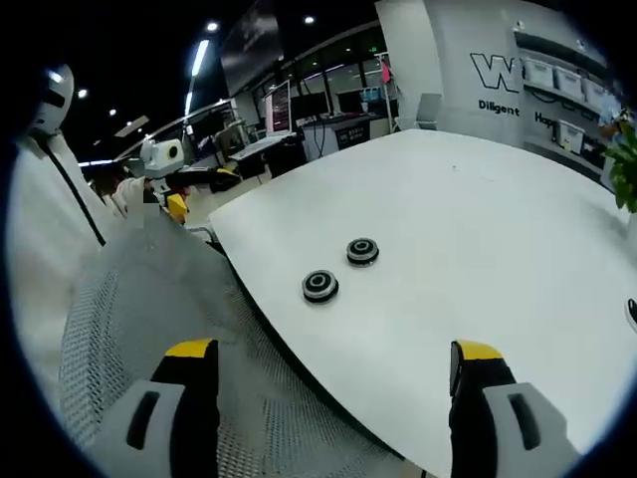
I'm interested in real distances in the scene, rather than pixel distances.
Tell me how far it is between point <385, 258> and point <467, 213>. 20.6 centimetres
Is the camera more than 10 centimetres away from point <475, 306>? yes
How far is it from point <418, 198> over to point <247, 245>? 36.4 centimetres
Measured from the camera, is point <385, 258> farther than point <418, 198>? no
Tell me the distance from the viewpoint to point <452, 326>. 18.4 centimetres
Determine whether point <267, 284> is located at a distance greater than 40 centimetres from the camera. no
